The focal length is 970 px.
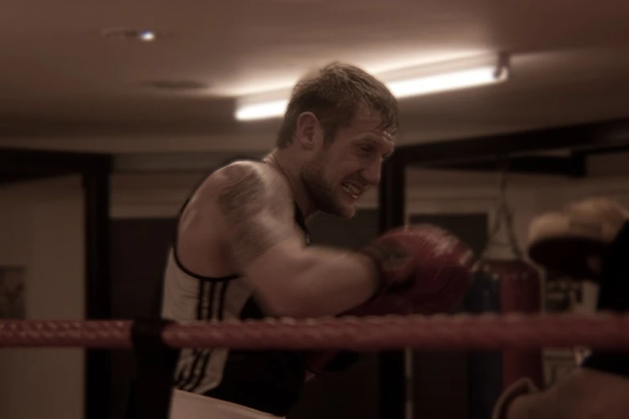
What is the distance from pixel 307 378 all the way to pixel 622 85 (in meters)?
3.11

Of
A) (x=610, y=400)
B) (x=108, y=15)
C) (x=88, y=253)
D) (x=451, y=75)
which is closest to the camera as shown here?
(x=610, y=400)

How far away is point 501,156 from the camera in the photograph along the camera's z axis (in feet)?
12.5

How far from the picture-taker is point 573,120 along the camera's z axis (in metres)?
5.35

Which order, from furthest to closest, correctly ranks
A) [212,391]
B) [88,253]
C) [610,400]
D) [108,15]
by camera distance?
1. [88,253]
2. [108,15]
3. [212,391]
4. [610,400]

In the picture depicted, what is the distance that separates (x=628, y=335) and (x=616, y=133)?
2.67 metres

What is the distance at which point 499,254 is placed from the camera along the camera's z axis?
5672 millimetres

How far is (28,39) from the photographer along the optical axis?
3.33m

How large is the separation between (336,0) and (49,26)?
0.97 metres

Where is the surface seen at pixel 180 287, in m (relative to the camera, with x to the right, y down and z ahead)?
(-0.19, 0.11, 1.40)

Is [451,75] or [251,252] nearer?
[251,252]

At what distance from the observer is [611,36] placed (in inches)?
131

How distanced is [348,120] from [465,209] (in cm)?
437

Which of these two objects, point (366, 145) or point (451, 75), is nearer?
point (366, 145)

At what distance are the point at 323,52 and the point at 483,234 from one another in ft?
8.18

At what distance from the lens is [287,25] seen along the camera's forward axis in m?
3.13

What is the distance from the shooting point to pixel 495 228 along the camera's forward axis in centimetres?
436

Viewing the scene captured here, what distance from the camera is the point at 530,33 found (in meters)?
3.26

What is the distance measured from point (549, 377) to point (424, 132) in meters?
1.55

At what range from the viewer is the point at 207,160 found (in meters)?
4.41

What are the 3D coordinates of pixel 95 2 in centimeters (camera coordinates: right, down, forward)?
(-65, -61, 288)

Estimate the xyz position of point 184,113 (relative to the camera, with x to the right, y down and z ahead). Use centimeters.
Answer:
(-67, -50, 505)

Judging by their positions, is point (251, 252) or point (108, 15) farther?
point (108, 15)
